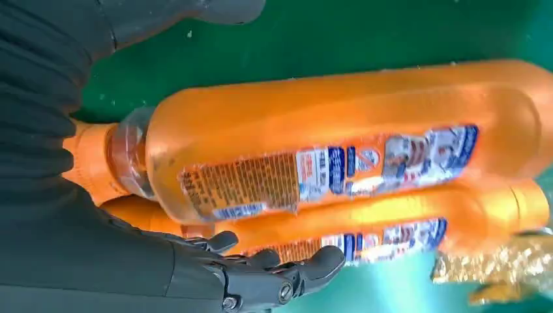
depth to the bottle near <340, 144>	15.1cm
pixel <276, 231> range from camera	21.4cm
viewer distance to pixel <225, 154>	15.2cm
